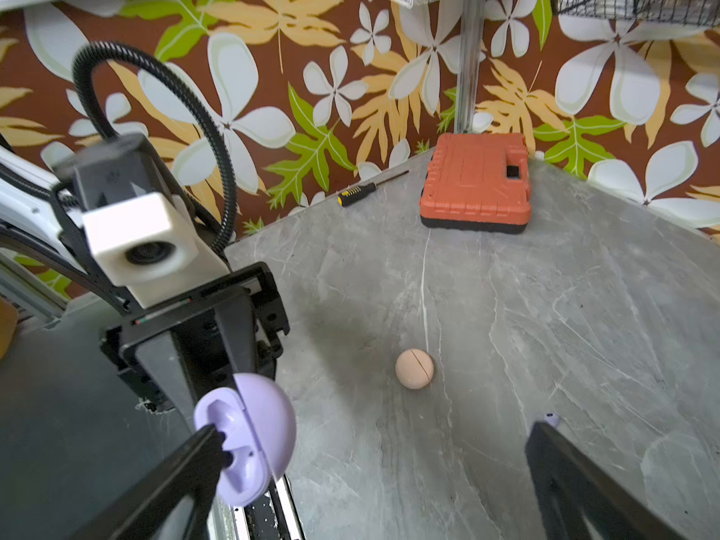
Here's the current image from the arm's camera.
The spot at [137, 425] has a depth from the camera of 42.4 centimetres.
From the camera's viewpoint, the farther of the spot at [32, 113] and the spot at [213, 459] is the spot at [32, 113].
Of the spot at [270, 303] and the spot at [242, 399], the more distant from the viewpoint is the spot at [270, 303].
From the viewpoint of this photo, the spot at [521, 495] is 30.7 centimetres away.
The spot at [505, 104] sits 73.6 centimetres from the camera.
The vector from the spot at [242, 399] to the spot at [521, 495] has a length of 31.9 centimetres.
